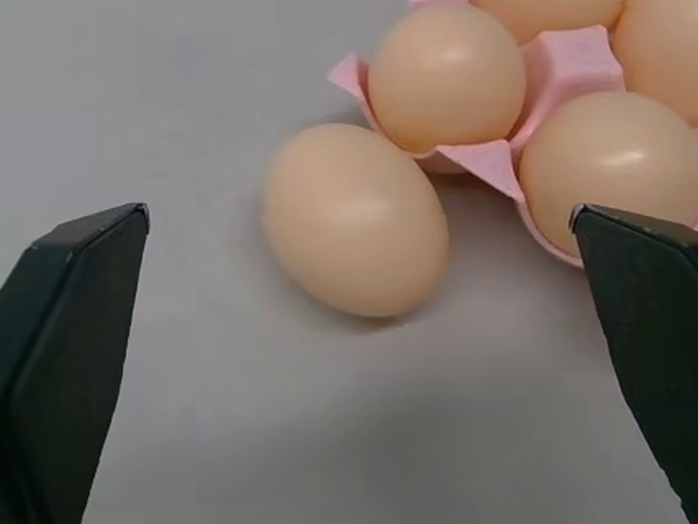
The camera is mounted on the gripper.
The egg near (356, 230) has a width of 4.4 cm.
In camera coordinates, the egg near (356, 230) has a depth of 13.1 cm.
